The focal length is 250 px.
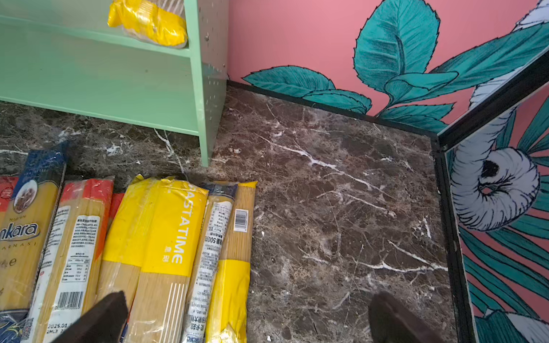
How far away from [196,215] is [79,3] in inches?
12.09

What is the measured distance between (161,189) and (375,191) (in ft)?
1.428

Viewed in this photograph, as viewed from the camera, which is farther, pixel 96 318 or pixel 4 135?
pixel 4 135

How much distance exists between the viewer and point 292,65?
59.1 cm

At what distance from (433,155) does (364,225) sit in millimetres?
270

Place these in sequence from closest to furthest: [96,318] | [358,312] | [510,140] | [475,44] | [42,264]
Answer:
[96,318], [42,264], [358,312], [475,44], [510,140]

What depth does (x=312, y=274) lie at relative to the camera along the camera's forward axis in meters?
0.458

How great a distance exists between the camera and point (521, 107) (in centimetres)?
54.3

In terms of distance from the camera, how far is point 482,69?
53.6cm

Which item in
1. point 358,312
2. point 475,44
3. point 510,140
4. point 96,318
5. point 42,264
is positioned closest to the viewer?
point 96,318

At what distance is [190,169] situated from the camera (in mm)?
498

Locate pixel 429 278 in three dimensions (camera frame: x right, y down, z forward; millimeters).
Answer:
(283, 185, 499)

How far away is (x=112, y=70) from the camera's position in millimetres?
413

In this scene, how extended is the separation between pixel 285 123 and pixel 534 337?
0.533m

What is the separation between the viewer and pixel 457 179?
0.649 metres

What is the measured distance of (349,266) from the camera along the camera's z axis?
478mm

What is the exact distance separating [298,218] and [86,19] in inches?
17.10

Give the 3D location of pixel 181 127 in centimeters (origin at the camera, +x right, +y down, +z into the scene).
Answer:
(-15.5, -6.7, 39.0)

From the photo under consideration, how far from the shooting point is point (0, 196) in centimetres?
37.0

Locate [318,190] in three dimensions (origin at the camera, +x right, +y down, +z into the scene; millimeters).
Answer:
(89, 37, 533)

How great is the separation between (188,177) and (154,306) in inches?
9.01

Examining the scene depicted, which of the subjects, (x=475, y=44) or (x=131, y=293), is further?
(x=475, y=44)

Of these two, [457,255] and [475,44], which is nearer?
[475,44]
